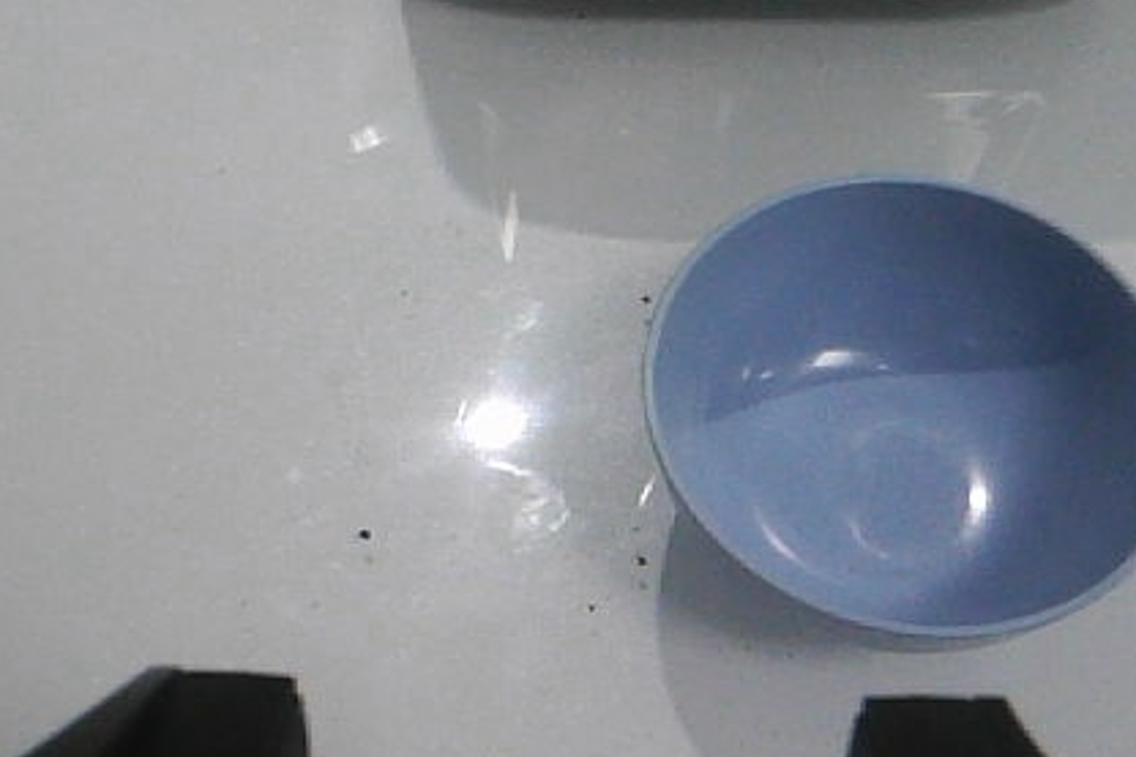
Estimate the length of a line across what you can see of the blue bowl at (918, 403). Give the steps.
True size ≈ 12.1 cm
Opposite edges: (822, 610), (1008, 206)
Size in the image = √((1008 − 822)² + (610 − 206)²) = 445 px
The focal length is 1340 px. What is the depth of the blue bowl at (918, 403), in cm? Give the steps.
Depth = focal length × true size / size in the image = 1340 × 12.1 / 445 = 36.4 cm
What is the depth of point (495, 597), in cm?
36.7
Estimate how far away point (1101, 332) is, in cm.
36.0
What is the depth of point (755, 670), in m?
0.359
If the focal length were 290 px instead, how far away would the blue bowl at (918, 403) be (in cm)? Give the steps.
Depth = focal length × true size / size in the image = 290 × 12.1 / 445 = 7.9 cm
